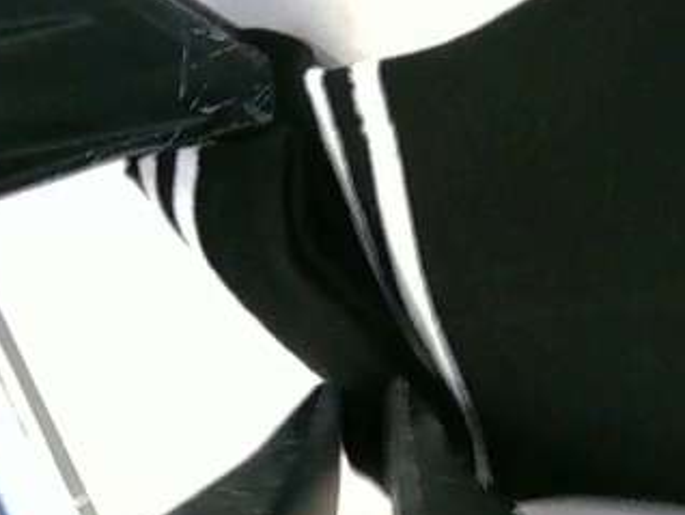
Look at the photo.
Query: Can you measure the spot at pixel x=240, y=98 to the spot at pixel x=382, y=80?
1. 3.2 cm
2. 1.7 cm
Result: 1
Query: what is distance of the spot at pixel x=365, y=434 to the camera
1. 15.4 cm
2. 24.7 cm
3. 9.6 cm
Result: 1
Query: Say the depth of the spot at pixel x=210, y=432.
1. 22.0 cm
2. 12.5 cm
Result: 1
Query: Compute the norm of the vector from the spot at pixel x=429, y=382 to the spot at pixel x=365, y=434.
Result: 1.8 cm
